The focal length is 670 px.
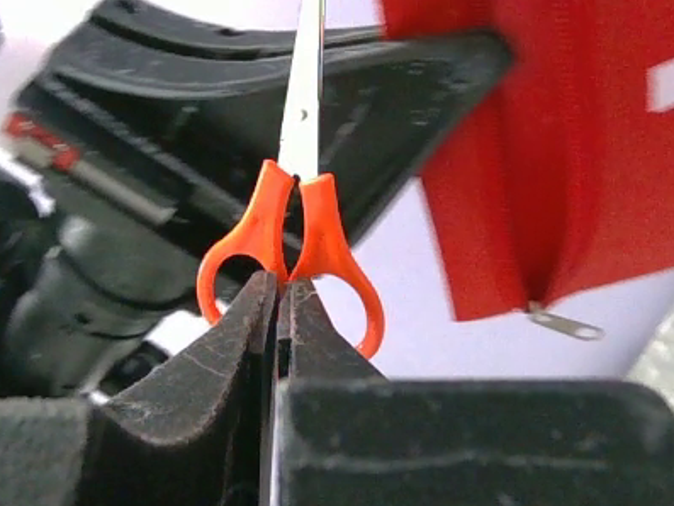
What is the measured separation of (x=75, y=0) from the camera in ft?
1.645

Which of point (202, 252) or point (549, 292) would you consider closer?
point (202, 252)

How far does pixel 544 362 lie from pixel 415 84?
0.533 m

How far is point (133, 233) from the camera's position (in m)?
0.186

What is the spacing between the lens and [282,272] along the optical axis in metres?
0.148

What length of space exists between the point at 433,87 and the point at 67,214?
0.122 metres

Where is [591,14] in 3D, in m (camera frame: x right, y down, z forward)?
(0.055, -0.051, 0.142)

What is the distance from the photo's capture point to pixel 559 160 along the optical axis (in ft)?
0.597

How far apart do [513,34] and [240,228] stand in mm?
88

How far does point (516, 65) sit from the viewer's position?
6.98 inches

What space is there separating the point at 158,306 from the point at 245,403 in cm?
15.8

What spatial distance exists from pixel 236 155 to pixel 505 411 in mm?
164

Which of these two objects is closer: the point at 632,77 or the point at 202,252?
the point at 632,77

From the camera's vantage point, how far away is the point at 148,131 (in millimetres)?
181

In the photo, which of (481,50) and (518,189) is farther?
(518,189)

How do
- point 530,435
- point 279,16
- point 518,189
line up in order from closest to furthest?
point 530,435
point 518,189
point 279,16

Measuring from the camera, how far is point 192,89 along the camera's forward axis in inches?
6.82

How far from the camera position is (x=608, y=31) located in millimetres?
145

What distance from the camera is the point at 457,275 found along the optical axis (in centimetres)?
22.6

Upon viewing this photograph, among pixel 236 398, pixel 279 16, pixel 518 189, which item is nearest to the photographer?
pixel 236 398

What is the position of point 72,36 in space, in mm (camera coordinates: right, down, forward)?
(-73, -60, 177)

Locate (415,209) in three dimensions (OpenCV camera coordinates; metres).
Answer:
(0.067, -0.038, 0.583)

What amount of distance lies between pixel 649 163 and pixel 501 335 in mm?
487
